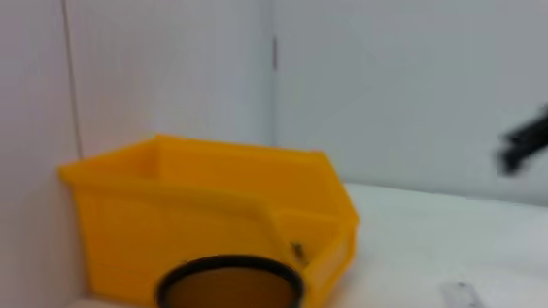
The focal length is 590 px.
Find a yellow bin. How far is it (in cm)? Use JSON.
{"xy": [165, 201], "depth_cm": 45.2}
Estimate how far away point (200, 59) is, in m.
0.666
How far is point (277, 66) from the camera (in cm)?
85.3
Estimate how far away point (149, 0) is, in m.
0.567
